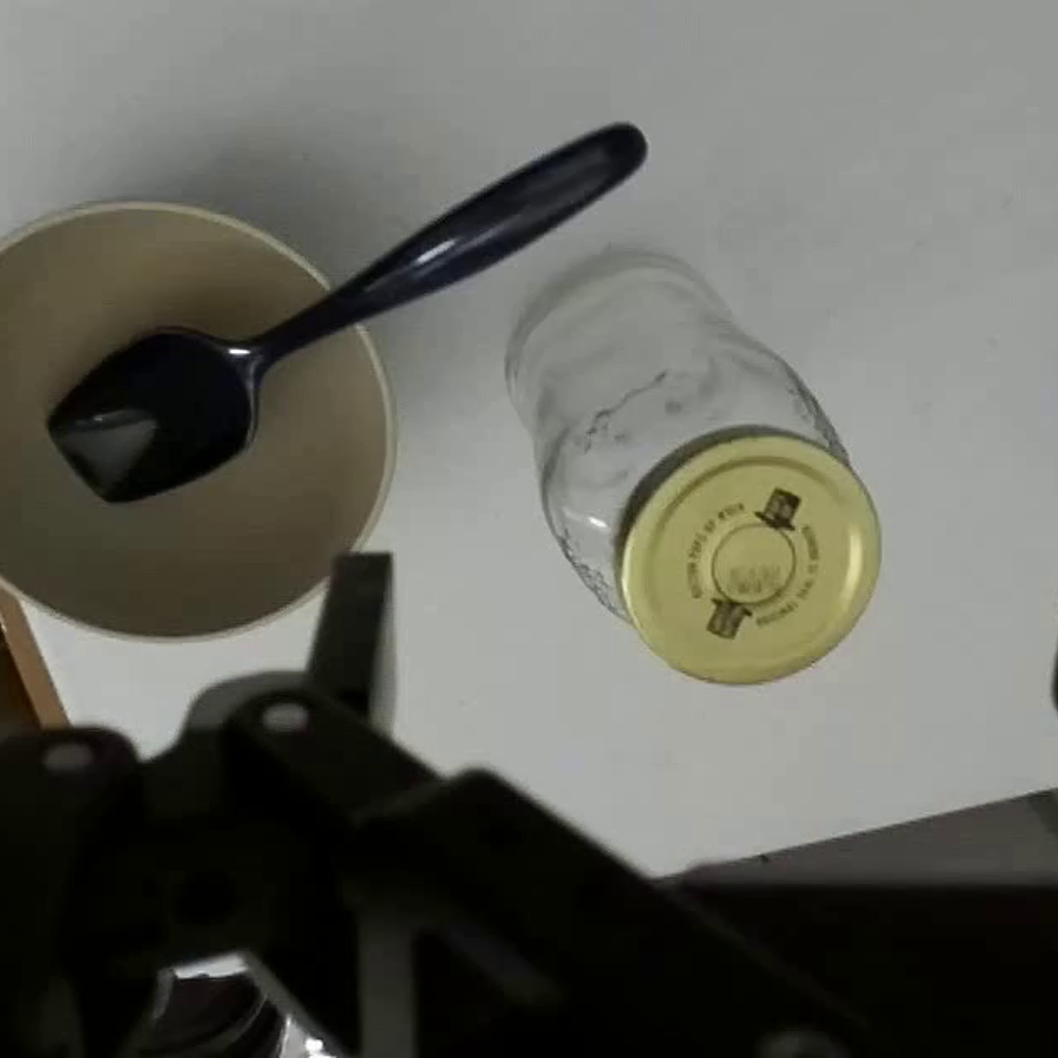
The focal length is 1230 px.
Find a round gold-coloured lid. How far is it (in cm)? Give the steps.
Position in the image: (752, 544)
Endpoints: (702, 677), (798, 439)
Apparent size = √((798 - 702)² + (677 - 439)²) = 257 px
True size ≈ 6.4 cm
Distance from the camera = focal length · true size / apparent size = 1230 · 6.4 / 257 = 30.6 cm
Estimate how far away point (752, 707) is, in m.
0.533
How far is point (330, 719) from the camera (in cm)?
11.4
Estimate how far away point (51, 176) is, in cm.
42.3
